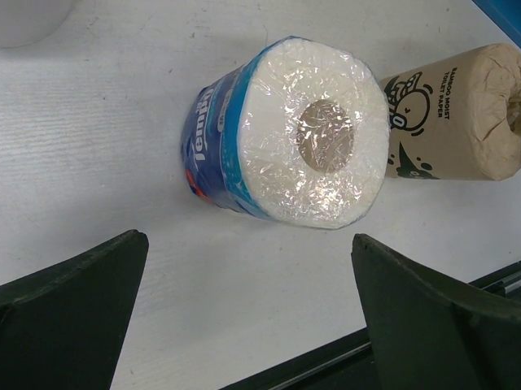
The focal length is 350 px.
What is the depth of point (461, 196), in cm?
43.7
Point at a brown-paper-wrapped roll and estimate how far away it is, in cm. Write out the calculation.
Pixel: (466, 101)
Endpoints: (459, 54), (467, 178)
Size in the image = √((467 − 459)² + (178 − 54)²) = 124 px
Physical size ≈ 9.4 cm
Depth = focal length × physical size / size in the image = 350 × 9.4 / 124 = 26.5 cm
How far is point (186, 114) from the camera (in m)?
0.27
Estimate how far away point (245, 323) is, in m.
0.31
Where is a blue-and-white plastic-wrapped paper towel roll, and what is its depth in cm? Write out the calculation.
Pixel: (286, 132)
Endpoints: (266, 218), (314, 42)
Size in the image = √((314 − 266)² + (218 − 42)²) = 182 px
Physical size ≈ 9.9 cm
Depth = focal length × physical size / size in the image = 350 × 9.9 / 182 = 19.0 cm
